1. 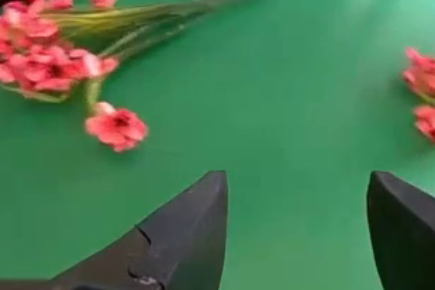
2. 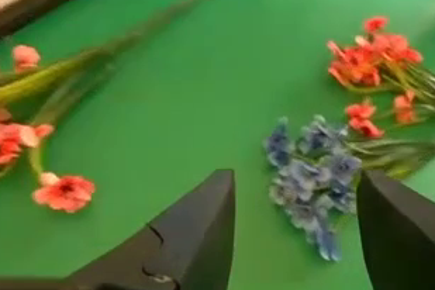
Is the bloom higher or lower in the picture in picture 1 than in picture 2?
higher
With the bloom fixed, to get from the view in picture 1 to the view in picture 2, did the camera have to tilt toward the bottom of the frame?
no
